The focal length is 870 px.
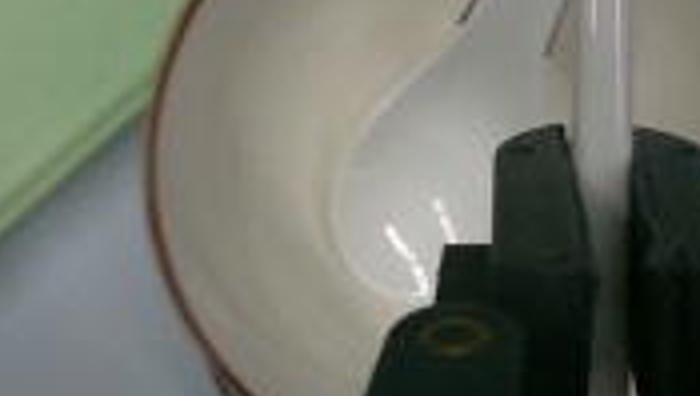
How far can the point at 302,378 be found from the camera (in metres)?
0.174

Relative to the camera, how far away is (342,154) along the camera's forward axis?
0.196m

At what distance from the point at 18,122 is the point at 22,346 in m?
0.055

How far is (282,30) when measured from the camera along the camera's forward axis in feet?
0.585

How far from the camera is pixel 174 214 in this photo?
16.0cm

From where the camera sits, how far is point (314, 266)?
0.655 feet

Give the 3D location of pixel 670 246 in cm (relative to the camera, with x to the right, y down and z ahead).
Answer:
(2.9, 0.4, 7.5)

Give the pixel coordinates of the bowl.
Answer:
(274, 70)

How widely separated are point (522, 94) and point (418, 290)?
2.11 inches

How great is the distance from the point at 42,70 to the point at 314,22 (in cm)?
7.7

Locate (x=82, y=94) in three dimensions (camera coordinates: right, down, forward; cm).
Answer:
(-6.3, -2.5, 22.4)

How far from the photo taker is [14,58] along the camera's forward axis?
0.224 m

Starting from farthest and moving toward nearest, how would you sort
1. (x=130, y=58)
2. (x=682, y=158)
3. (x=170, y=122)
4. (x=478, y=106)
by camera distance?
(x=130, y=58) → (x=478, y=106) → (x=170, y=122) → (x=682, y=158)

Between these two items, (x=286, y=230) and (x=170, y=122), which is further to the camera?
(x=286, y=230)

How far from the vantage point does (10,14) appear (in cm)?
22.3

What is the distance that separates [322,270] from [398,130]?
0.036 m

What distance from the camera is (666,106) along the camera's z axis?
0.593 feet

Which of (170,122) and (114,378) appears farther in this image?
(114,378)

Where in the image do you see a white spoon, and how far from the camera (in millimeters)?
(446,158), 191 millimeters
